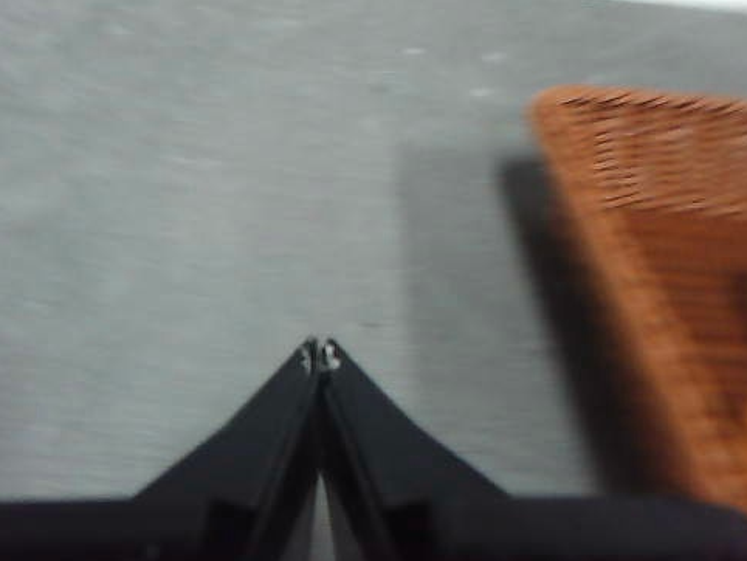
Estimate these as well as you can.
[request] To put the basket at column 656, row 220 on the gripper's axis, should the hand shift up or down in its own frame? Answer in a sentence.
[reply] Shift down.
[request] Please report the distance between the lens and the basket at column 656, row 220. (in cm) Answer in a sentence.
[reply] It's 37.6 cm away.
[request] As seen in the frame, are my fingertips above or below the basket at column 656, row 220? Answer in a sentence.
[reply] The fingertips appear below the basket at column 656, row 220 in the frame.
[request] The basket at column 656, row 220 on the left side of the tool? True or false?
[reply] False
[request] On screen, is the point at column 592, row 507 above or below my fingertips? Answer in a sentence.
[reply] The point at column 592, row 507 appears below the fingertips in the shot.
